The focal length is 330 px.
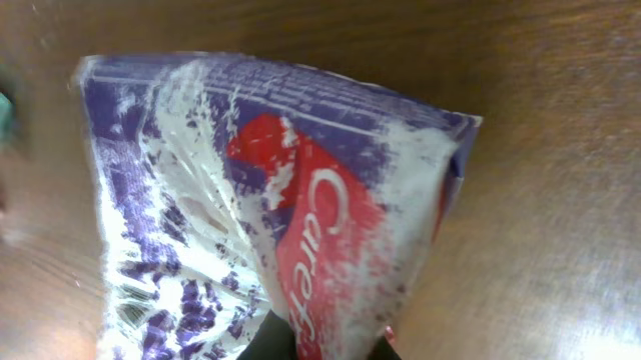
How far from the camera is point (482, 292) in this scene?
114mm

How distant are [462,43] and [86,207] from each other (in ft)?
0.89

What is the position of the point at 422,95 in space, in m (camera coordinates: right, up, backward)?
(0.036, 0.028, -0.110)

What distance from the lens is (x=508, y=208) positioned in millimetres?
104

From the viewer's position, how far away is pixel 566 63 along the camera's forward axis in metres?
0.09

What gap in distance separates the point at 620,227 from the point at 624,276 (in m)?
0.01

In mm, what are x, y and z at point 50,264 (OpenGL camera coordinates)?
(-250, -81, -302)

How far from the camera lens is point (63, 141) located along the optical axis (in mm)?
241

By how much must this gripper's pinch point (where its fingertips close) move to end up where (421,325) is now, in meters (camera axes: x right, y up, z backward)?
(0.041, -0.023, -0.034)

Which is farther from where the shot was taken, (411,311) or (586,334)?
(411,311)

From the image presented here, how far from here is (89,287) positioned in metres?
0.27

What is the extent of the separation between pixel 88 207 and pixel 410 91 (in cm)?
24.8

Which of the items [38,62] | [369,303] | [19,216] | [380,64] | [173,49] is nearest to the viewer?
[369,303]

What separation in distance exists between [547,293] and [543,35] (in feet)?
0.26

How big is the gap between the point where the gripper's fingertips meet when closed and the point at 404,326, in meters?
0.06

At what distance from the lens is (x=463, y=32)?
100 mm

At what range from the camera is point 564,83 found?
3.58 inches

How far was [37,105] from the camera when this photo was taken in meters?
0.25

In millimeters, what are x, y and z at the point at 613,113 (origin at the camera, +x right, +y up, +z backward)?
(80, 18, -87)

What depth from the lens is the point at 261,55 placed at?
5.48 inches

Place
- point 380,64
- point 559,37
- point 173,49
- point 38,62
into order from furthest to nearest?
point 38,62
point 173,49
point 380,64
point 559,37

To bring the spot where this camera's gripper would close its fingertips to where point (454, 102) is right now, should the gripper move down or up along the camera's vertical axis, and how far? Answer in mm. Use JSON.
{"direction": "up", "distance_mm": 60}

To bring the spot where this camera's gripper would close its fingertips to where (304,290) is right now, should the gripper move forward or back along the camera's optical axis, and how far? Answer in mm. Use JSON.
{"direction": "back", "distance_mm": 28}

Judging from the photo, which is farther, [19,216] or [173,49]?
[19,216]

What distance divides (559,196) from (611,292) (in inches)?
1.25

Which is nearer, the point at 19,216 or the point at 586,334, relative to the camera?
the point at 586,334
